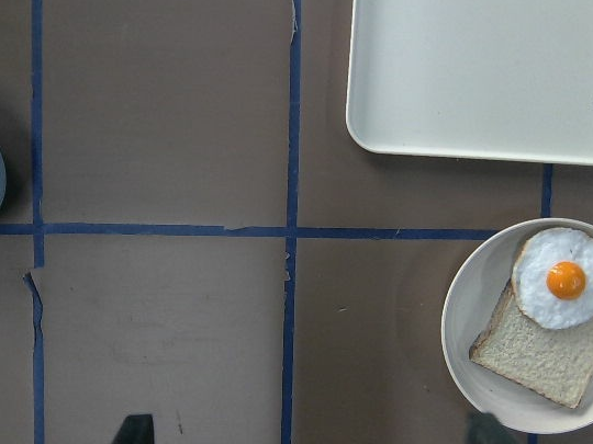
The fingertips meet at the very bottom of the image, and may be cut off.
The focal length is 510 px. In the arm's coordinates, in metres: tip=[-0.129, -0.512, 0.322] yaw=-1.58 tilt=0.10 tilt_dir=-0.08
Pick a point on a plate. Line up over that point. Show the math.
Plate: pixel (456, 329)
Going straight down, the gripper lands at: (279, 298)
Offset right in the picture ≈ 0.164 m
Offset up in the picture ≈ -0.030 m
Picture right, in the arm's axes = (cos(yaw), sin(yaw)) = (cos(-1.58), sin(-1.58)) = (-0.009, -1.000)
Picture up, in the arm's axes = (-sin(yaw), cos(yaw)) = (1.000, -0.009)
Move = offset right · picture right + offset up · picture up = 0.164 · (-0.009, -1.000) + (-0.030) · (1.000, -0.009) = (-0.031, -0.164) m
New position = tip + move = (-0.129, -0.512) + (-0.031, -0.164) = (-0.160, -0.676) m
Length of the move = √((-0.031)² + (-0.164)²) = 0.167 m
Already lined up (within 0.02 m)? 0.167 ≥ 0.02, so no
